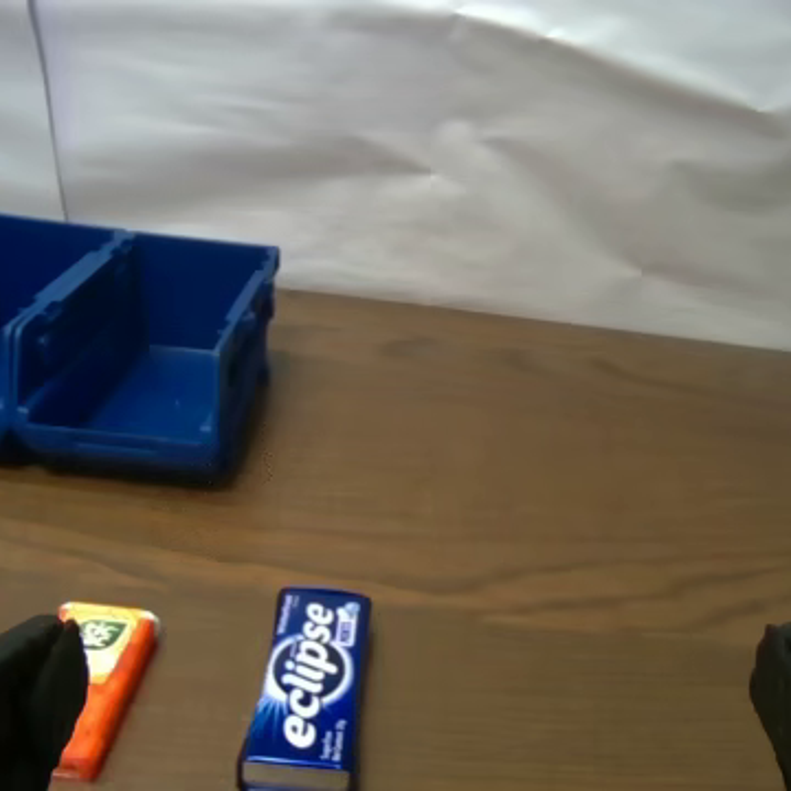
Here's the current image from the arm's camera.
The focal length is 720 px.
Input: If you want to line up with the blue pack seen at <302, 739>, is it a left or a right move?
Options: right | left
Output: left
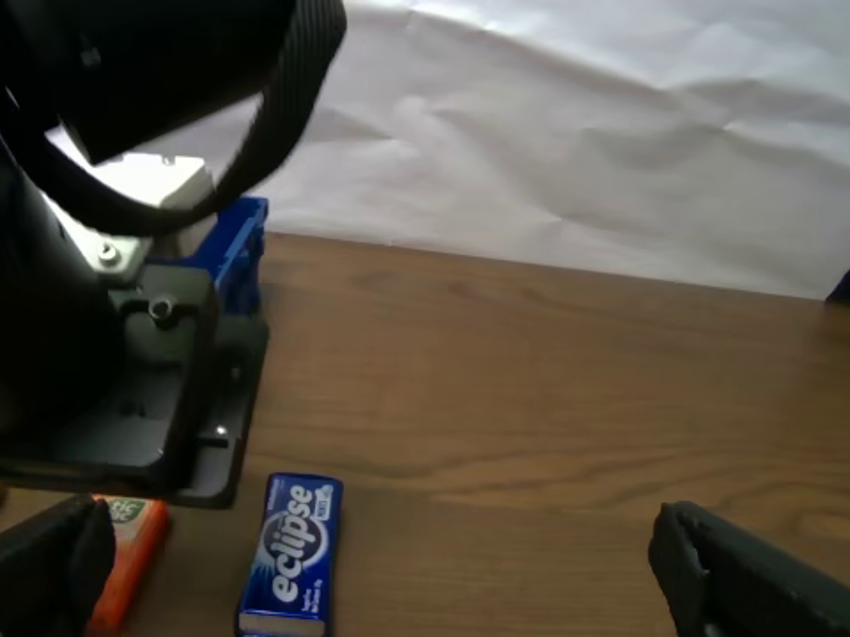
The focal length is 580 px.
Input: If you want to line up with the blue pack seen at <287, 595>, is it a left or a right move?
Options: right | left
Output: left
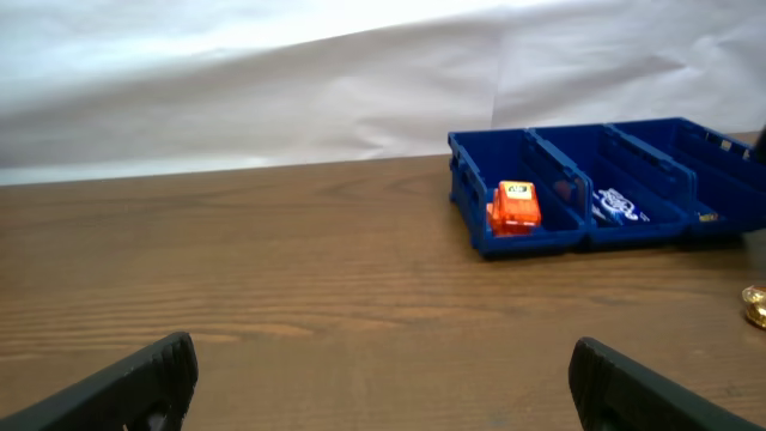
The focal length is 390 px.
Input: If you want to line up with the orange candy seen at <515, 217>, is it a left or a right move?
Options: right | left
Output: right
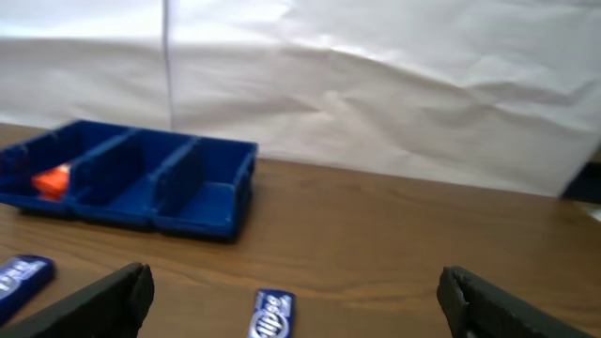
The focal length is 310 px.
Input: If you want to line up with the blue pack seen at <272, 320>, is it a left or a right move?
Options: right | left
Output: left
